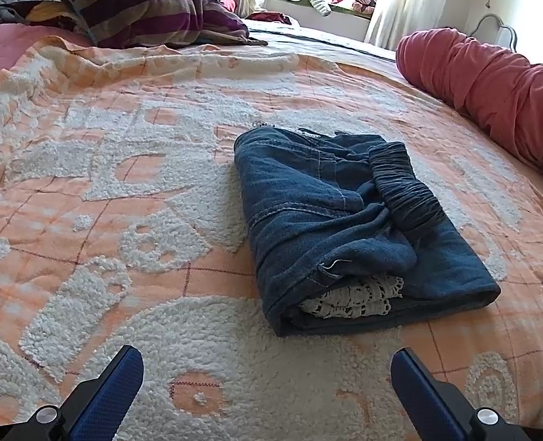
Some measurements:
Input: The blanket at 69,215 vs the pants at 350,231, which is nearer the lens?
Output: the pants
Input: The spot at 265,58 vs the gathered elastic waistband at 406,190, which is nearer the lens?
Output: the gathered elastic waistband at 406,190
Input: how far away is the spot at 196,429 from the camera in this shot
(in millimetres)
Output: 115 millimetres
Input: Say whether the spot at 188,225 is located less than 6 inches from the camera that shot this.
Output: no
